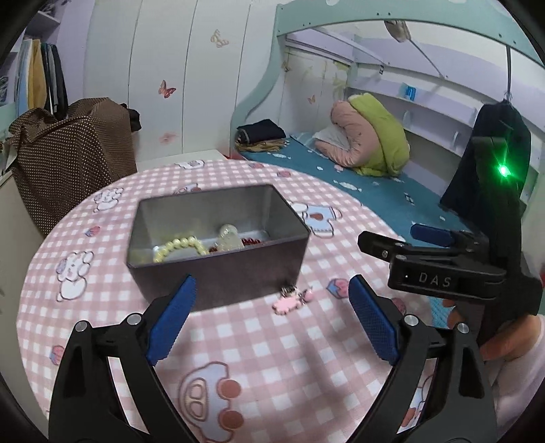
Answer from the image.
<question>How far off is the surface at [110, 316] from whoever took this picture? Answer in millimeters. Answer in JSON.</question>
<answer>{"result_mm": 135}</answer>
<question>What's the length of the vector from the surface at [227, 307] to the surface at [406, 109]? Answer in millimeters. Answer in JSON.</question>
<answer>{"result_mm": 1824}</answer>
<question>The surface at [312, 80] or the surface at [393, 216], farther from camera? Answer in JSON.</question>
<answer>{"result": "surface at [312, 80]"}</answer>
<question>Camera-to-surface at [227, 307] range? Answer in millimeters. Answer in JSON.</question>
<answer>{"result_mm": 173}</answer>
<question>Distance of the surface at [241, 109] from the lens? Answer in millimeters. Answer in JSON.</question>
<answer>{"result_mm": 1395}</answer>
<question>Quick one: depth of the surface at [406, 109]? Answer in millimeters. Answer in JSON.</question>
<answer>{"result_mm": 1253}</answer>
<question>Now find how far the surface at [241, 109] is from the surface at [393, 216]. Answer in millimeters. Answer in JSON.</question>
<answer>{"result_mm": 1250}</answer>
